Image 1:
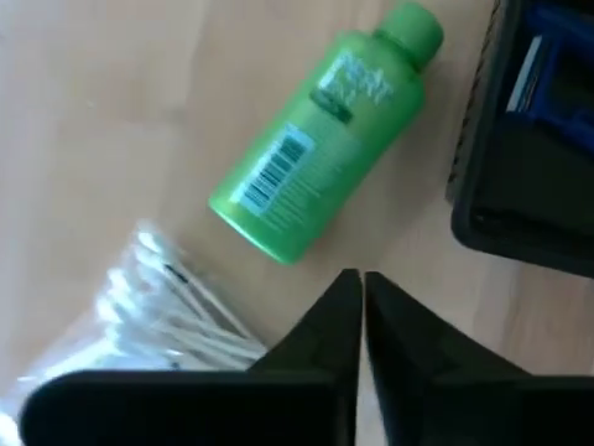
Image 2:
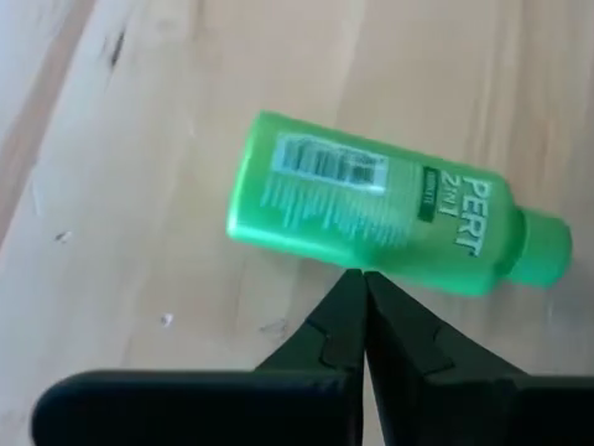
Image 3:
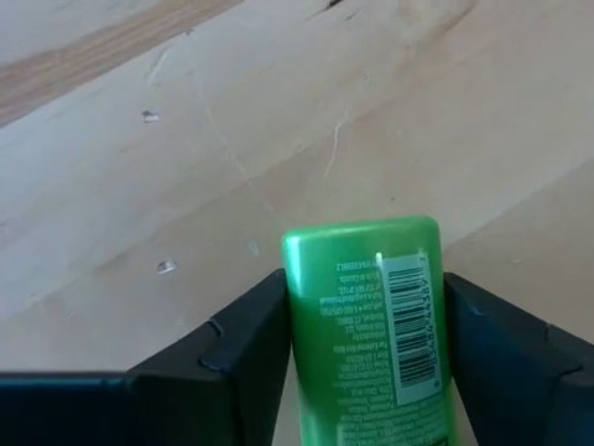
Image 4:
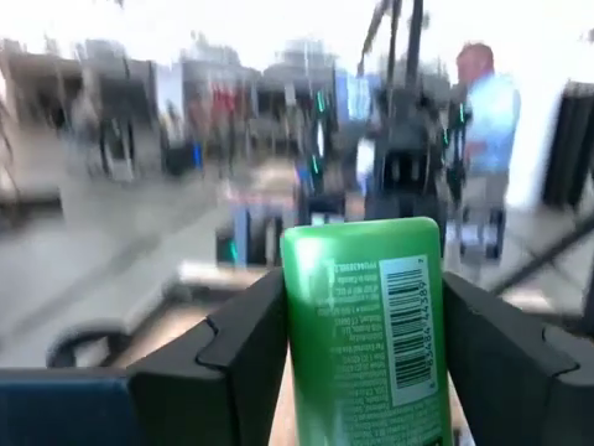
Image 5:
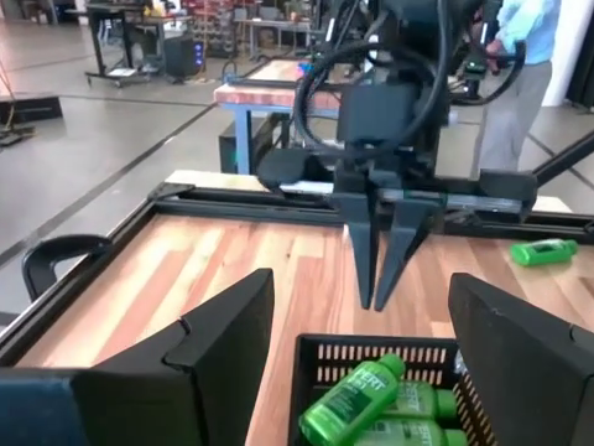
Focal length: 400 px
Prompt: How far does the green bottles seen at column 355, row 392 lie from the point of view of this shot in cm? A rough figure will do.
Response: 30cm

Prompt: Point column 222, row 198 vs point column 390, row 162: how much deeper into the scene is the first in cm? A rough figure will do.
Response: 44cm

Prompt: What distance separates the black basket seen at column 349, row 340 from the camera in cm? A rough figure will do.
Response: 35cm

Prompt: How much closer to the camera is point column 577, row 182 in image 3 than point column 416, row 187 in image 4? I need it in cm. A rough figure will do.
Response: 26cm

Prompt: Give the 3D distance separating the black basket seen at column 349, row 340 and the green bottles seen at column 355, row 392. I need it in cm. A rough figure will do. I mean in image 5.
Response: 6cm

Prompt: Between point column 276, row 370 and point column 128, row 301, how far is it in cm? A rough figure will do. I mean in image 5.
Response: 20cm

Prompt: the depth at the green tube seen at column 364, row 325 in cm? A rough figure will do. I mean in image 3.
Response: 8cm

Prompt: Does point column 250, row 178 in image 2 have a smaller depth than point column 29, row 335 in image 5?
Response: Yes

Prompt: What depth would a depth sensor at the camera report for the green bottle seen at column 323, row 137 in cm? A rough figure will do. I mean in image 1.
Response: 13cm

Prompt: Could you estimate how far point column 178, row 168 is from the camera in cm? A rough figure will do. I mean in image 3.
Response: 10cm

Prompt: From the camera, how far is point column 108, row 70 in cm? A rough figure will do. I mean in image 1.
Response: 16cm

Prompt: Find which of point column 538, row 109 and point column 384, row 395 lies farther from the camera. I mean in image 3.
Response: Point column 538, row 109

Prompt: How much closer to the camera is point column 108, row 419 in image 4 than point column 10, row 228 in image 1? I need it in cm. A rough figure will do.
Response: 12cm

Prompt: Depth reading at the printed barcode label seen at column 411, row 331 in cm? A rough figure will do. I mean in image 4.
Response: 9cm

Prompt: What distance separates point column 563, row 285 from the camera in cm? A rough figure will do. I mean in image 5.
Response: 51cm

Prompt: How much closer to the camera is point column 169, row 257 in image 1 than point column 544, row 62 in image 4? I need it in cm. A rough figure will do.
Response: 375cm

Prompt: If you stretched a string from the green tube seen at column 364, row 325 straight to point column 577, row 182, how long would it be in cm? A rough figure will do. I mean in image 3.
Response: 7cm

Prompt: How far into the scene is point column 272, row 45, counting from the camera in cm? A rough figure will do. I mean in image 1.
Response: 15cm

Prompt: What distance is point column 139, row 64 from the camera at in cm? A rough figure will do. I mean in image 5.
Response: 527cm

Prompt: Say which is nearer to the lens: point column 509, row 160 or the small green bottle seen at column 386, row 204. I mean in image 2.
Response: The small green bottle seen at column 386, row 204

